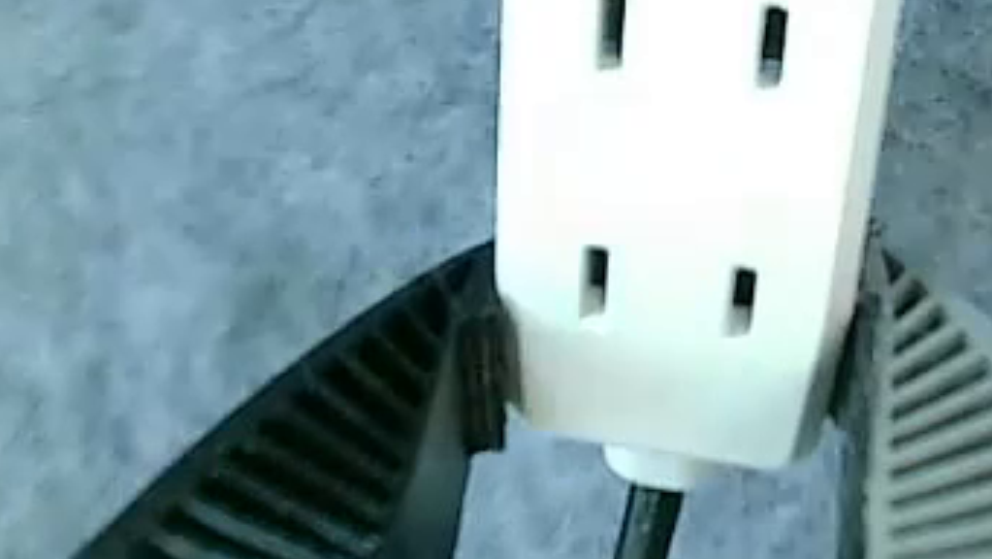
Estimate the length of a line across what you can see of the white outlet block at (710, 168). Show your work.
True size ~ 3.2 cm
Edge pixels: (500, 149), (870, 184)
Size in the image = sqrt((870 - 500)**2 + (184 - 149)**2) = 372 px
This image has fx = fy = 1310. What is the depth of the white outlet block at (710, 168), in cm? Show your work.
Distance = focal length * true size / size in the image = 1310 * 3.2 / 372 = 11.3 cm
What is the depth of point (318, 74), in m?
0.169
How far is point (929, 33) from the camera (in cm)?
14.7
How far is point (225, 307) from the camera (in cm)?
18.4
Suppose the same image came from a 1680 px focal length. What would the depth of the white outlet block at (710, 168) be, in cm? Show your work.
Distance = focal length * true size / size in the image = 1680 * 3.2 / 372 = 14.5 cm
